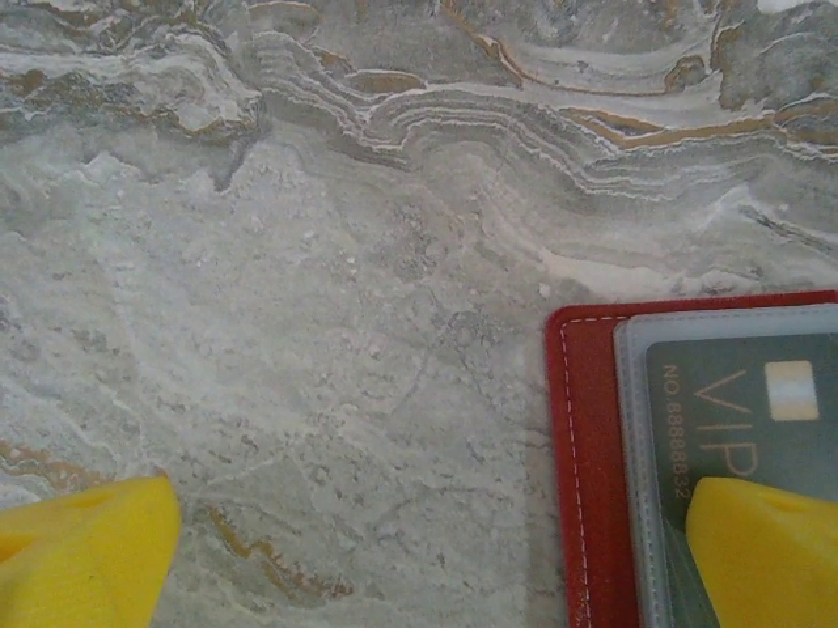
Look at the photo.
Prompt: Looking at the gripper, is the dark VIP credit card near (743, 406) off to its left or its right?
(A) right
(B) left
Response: A

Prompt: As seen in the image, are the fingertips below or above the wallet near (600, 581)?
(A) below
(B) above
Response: B

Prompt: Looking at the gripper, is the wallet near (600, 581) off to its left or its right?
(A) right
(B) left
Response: A

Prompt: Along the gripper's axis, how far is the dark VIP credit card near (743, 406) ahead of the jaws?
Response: 1.1 centimetres

